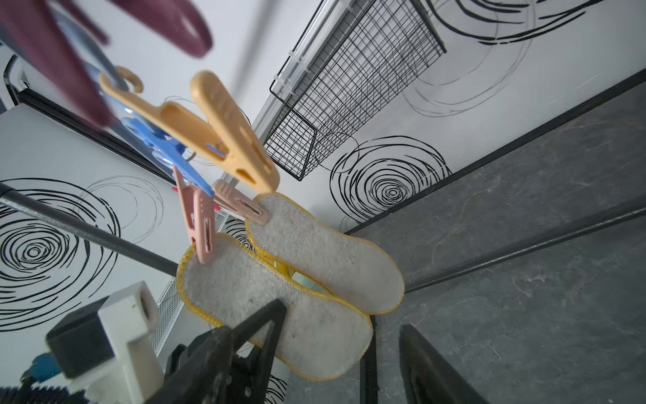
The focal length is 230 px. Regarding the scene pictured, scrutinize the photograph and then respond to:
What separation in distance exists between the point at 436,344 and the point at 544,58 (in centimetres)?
46.7

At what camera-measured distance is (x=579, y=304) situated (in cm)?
26.3

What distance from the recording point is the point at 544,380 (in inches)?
10.15

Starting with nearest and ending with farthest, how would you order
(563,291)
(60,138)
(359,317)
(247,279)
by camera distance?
(247,279) → (359,317) → (563,291) → (60,138)

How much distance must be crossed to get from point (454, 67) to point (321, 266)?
40.8 centimetres

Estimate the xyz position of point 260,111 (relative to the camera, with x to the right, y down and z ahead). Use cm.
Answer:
(-12.0, -18.1, 48.8)

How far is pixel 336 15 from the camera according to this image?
0.347 meters

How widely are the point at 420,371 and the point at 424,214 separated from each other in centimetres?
49.0

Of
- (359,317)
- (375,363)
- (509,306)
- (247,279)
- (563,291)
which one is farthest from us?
(375,363)

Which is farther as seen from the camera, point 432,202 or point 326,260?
point 432,202

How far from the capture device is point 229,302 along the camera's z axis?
0.189m

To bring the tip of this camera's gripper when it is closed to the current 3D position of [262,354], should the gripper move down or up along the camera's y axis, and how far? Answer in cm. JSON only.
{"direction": "down", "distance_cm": 7.1}

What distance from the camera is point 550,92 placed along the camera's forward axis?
38.8 centimetres

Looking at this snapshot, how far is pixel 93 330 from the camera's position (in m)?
0.135

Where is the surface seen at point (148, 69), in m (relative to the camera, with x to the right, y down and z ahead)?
(-0.373, -0.272, 0.500)

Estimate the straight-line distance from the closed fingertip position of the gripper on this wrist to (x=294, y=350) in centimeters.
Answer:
14.7

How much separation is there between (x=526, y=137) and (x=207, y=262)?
56.3 cm

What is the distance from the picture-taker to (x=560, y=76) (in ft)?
1.223

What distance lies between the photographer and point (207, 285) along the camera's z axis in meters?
0.182

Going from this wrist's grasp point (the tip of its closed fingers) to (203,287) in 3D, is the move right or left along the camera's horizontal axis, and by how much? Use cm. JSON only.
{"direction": "left", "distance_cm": 9.1}

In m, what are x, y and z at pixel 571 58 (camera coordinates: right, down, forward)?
(0.403, -0.210, 0.356)

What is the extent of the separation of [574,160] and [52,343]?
585 millimetres

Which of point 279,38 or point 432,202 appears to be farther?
point 432,202

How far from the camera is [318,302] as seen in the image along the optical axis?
0.732ft

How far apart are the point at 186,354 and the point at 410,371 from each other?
0.606 feet

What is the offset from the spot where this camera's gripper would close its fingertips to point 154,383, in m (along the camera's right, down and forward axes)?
(-0.116, 0.071, 0.065)

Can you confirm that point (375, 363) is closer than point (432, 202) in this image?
Yes
